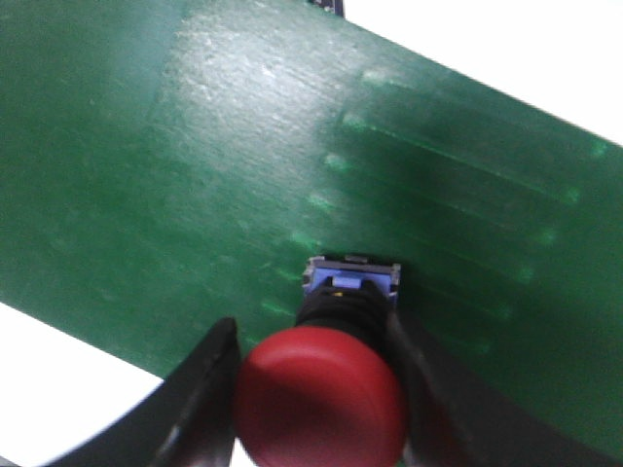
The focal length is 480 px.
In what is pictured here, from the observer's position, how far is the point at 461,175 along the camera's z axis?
15.9 centimetres

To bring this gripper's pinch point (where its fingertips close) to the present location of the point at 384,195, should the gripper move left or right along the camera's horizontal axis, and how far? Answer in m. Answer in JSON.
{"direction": "right", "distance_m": 0.023}

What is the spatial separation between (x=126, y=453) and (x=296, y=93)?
12.3 centimetres

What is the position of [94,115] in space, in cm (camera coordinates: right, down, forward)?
(-7.6, -3.8, 17.2)

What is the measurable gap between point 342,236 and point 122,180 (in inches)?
3.24

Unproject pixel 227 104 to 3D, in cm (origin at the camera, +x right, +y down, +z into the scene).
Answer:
(-2.8, -4.0, 16.5)

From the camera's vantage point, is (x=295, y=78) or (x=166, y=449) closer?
(x=166, y=449)

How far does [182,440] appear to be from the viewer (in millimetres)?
69

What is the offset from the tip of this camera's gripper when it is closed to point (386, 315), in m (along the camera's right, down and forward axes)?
(0.016, -0.009, 0.003)

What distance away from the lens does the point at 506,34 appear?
0.215m

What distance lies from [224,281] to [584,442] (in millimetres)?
140

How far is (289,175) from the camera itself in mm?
166

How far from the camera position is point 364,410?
8.7 cm

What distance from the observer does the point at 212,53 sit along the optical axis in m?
0.162

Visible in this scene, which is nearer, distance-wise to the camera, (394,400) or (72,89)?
(394,400)

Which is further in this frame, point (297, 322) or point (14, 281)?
point (14, 281)

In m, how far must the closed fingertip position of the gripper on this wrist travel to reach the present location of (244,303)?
0.066

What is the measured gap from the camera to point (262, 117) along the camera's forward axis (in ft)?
0.537

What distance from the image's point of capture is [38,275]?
0.187 m

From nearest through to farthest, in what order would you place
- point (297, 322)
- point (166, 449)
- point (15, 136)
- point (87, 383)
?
point (166, 449) < point (297, 322) < point (15, 136) < point (87, 383)

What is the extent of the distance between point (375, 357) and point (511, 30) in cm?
18.3

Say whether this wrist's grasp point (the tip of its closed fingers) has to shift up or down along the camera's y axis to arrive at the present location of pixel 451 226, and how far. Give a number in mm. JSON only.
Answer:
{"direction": "up", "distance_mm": 31}

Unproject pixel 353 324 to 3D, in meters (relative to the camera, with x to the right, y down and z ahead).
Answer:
(0.010, 0.023, 0.108)

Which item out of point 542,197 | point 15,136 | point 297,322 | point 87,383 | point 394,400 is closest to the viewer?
point 394,400

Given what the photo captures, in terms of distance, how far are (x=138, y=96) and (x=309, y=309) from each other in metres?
0.102

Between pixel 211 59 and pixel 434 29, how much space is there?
0.110 m

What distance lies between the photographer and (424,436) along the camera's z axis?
85 mm
